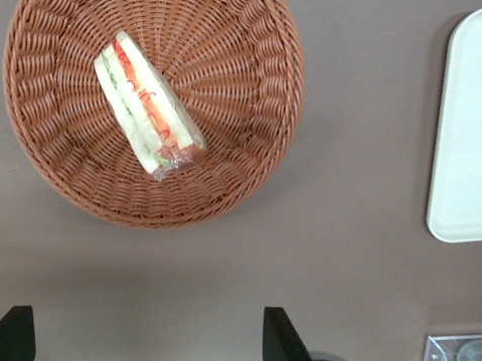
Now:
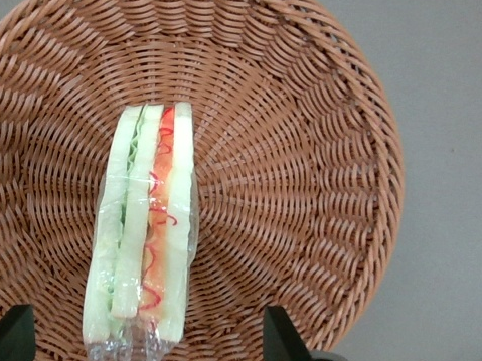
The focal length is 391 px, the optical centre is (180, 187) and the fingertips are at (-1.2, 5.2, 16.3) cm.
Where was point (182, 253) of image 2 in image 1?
[166, 104]
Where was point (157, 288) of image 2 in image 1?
[164, 127]
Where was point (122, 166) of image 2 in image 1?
[112, 89]
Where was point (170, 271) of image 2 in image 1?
[165, 113]
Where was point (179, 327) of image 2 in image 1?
[188, 137]
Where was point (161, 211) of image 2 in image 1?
[144, 94]
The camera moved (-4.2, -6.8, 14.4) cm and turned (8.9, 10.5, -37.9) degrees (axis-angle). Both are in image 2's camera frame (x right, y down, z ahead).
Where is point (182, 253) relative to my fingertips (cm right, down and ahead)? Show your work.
In image 1: (166, 104)
Lens distortion: small
With the camera's turn undone = (166, 104) rotated by (-8.9, -10.5, 37.9) degrees = (134, 147)
Disparity in y = 147 - 253 = -106 px
Pixels from centre = 147 - 187 = -40 px
Depth = (focal length · move down - pixels from centre · move ahead) / disparity = (391 · (-6.8) - (-40) · 14.4) / (-106) = (-2658.8 - (-576)) / (-106) = -2082.8 / (-106) = 19.6 cm
Right of the camera = (x - centre x) · depth / focal length = (182 - 180) · 19.6 / 391 = 0.1 cm
Down from the camera = (y - centre y) · depth / focal length = (253 - 187) · 19.6 / 391 = 3.3 cm
Offset = (right, down, depth) - fingertips = (0.1, 3.3, 19.6) - (-1.2, 5.2, 16.3) = (1.3, -1.9, 3.3) cm
Is that point where the fingertips would close? no
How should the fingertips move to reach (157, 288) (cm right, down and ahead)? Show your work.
In image 1: (164, 127)
Lens distortion: small
With the camera's turn undone = (164, 127) rotated by (-8.9, -10.5, 37.9) degrees = (118, 163)
Disparity in y = 163 - 288 = -125 px
Pixels from centre = 163 - 187 = -24 px
Depth = (focal length · move down - pixels from centre · move ahead) / disparity = (391 · (-6.8) - (-24) · 14.4) / (-125) = (-2658.8 - (-345.6)) / (-125) = -2313.2 / (-125) = 18.5 cm
Right of the camera = (x - centre x) · depth / focal length = (157 - 180) · 18.5 / 391 = -1.1 cm
Down from the camera = (y - centre y) · depth / focal length = (288 - 187) · 18.5 / 391 = 4.8 cm
Offset = (right, down, depth) - fingertips = (-1.1, 4.8, 18.5) - (-1.2, 5.2, 16.3) = (0.1, -0.4, 2.2) cm
Is that point where the fingertips would close? no
